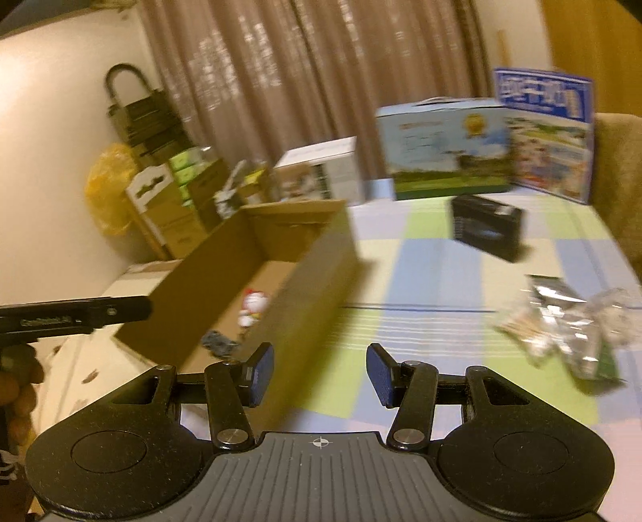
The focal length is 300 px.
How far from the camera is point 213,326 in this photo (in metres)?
0.48

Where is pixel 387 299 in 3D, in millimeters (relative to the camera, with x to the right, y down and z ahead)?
(97, 33, 433)

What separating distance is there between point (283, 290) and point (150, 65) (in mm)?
2173

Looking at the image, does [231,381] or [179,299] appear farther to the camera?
[179,299]

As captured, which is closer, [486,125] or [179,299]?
[179,299]

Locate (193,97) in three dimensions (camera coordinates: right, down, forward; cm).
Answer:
(-82.0, -114.8, 154.0)

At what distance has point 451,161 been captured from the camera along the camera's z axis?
0.55m

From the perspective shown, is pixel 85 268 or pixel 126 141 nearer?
pixel 85 268

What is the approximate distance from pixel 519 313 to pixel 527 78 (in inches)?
18.78

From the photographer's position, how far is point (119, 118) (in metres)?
1.27

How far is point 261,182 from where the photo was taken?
1.17 metres

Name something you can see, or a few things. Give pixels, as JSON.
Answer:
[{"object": "toy", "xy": [252, 309]}]

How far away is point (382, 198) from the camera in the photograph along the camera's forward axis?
0.67m

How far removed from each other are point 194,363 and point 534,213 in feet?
2.23

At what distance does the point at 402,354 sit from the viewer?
1.157ft

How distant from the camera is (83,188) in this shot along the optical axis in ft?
3.87

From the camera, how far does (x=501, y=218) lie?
15.06 inches

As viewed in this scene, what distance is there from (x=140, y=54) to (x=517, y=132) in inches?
87.31
